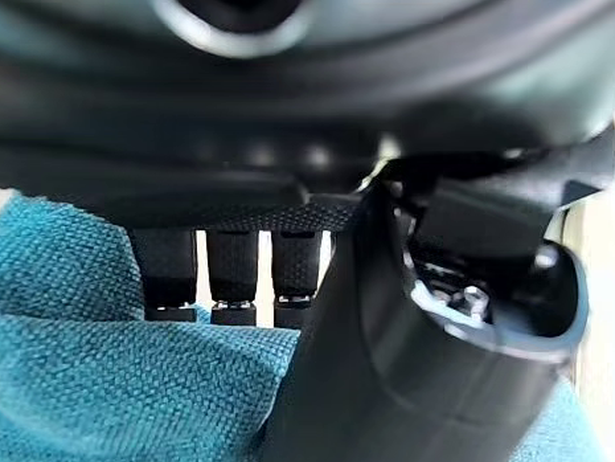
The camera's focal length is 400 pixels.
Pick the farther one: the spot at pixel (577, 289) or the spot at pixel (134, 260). the spot at pixel (134, 260)
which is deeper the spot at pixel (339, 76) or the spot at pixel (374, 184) the spot at pixel (374, 184)
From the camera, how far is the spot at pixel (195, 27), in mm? ~49 millimeters
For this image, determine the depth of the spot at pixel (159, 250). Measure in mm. ~92 millimeters
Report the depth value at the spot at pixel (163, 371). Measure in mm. ~81 millimeters
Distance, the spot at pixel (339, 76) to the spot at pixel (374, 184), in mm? ~24 millimeters
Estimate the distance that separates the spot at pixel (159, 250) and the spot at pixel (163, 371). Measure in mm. ~28 millimeters
